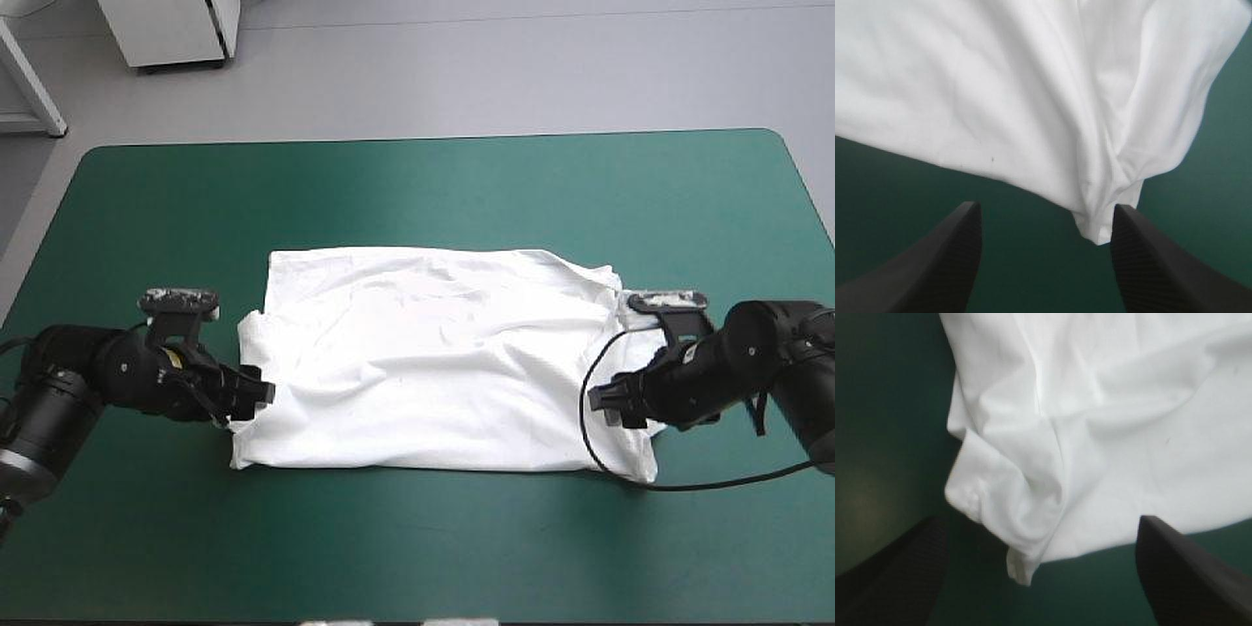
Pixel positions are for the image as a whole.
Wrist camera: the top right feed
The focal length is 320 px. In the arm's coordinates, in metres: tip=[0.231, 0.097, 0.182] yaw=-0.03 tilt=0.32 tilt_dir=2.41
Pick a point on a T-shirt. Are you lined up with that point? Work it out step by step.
T-shirt: at (1030, 85)
Going straight down, the gripper lands at: (1076, 174)
Gap right in the image: about -0.035 m
Gap up in the image: about 0.054 m
Image right, in the arm's axes = (cos(yaw), sin(yaw)) = (cos(-0.03), sin(-0.03)) = (1.000, -0.030)
Image up, in the arm's axes = (-sin(yaw), cos(yaw)) = (0.030, 1.000)
Move = gap right * image right + gap up * image up = -0.035 * (1.000, -0.030) + 0.054 * (0.030, 1.000) = (-0.033, 0.055) m
New position = tip + move = (0.231, 0.097) + (-0.033, 0.055) = (0.198, 0.152) m
Distance to move = sqrt((-0.033)^2 + 0.055^2) = 0.064 m
Lined up (within 0.02 m)? 0.064 >= 0.02, so no
